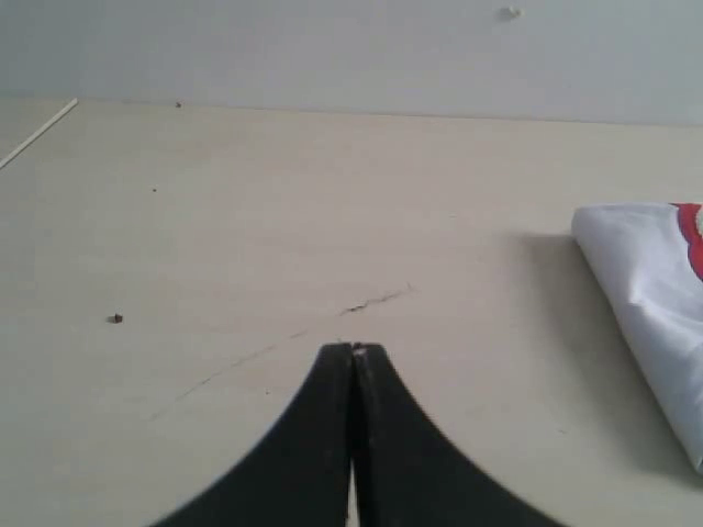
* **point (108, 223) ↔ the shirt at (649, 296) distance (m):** 0.421
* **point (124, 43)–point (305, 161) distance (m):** 0.267
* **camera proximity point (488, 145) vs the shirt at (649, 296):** shirt at (649, 296)
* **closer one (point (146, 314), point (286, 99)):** point (146, 314)
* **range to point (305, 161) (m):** 0.566
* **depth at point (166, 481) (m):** 0.279
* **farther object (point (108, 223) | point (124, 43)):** point (124, 43)
